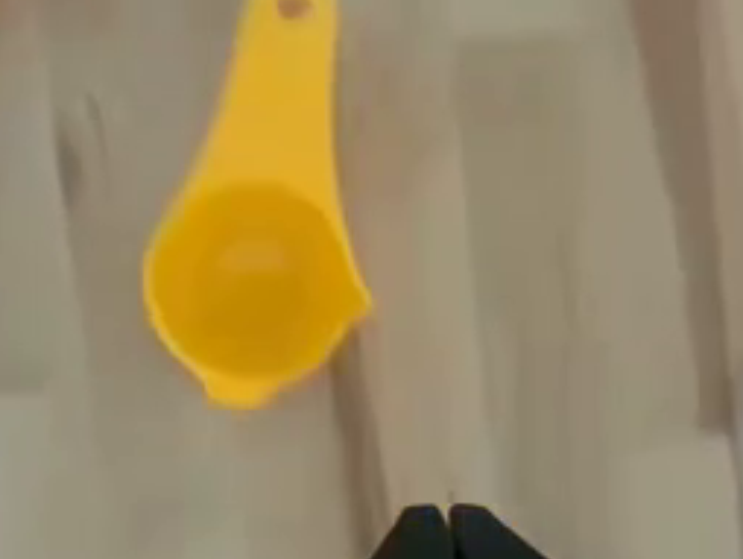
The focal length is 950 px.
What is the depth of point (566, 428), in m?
0.351
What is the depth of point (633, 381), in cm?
35.2
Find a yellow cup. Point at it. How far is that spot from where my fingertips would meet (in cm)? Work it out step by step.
Where the fingertips would meet: at (452, 545), depth: about 10.9 cm
Yellow cup: at (250, 273), depth: about 31.2 cm
Ahead = object depth - fingertip depth = 31.2 - 10.9 = 20.3 cm
Right of the fingertips: about -4.7 cm
Down from the fingertips: about -5.5 cm
Distance = sqrt(ahead^2 + right^2 + down^2) = sqrt(20.3^2 + (-4.7)^2 + (-5.5)^2) = 21.6 cm
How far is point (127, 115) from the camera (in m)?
0.325
